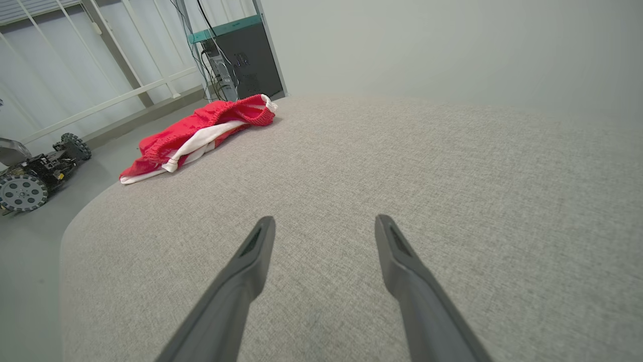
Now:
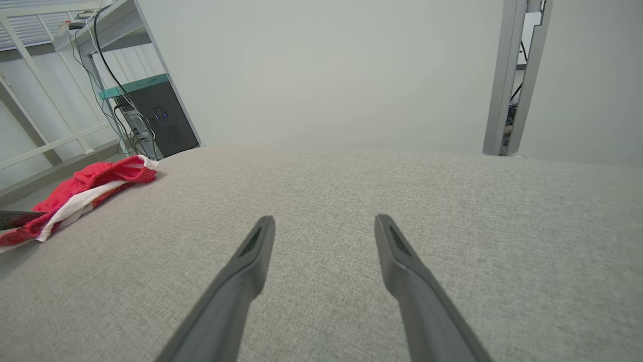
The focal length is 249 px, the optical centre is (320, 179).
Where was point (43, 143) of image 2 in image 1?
[138, 85]
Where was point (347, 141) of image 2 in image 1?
[461, 98]
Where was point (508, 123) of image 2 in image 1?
out of view
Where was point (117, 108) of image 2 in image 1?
[204, 53]
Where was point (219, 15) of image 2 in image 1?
out of view
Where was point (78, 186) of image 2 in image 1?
[199, 122]
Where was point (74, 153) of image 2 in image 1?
[163, 97]
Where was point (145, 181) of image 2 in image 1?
[263, 124]
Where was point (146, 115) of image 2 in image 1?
[231, 61]
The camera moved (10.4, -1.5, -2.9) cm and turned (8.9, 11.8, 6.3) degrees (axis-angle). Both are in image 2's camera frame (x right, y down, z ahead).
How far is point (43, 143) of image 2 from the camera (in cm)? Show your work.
Match in image 1: (138, 85)
Lens distortion: too large to triangulate
Depth ≈ 132.3 cm
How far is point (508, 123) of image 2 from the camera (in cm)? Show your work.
Match in image 1: out of view, so can't triangulate
Depth ≈ 46.5 cm
